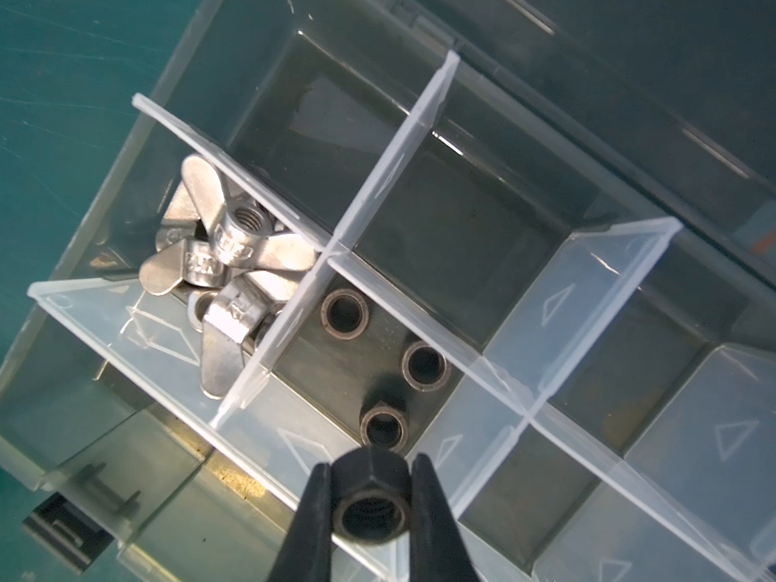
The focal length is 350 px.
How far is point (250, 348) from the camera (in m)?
0.133
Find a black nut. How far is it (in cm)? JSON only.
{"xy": [371, 479], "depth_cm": 8.1}
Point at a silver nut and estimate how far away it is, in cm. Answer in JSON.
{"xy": [427, 369], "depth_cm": 15.1}
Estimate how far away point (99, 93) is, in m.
0.160
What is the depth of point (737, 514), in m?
0.103
